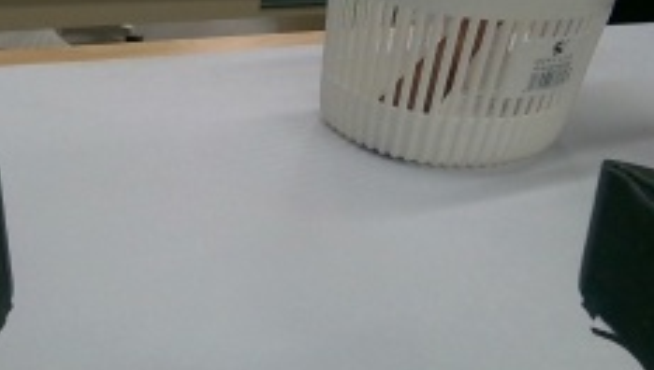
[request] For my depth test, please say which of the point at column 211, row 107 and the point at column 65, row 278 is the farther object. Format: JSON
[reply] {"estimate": "point at column 211, row 107"}
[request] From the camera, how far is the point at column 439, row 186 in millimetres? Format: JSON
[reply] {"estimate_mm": 320}
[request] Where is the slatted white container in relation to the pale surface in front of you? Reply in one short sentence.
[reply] The slatted white container is standing on top of the pale surface.
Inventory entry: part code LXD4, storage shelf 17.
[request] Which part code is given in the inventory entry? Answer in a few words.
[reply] Part code LXD4
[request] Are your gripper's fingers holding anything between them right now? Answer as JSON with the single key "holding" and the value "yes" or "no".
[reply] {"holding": "no"}
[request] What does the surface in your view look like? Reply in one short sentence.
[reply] It is a flat, plain, whitish surface with a light wood-coloured strip along its far edge.
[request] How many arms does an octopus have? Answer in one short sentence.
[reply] An octopus has eight arms.
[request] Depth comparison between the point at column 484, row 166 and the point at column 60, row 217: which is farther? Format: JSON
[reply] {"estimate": "point at column 484, row 166"}
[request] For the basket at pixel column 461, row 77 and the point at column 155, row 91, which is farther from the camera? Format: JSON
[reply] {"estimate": "point at column 155, row 91"}
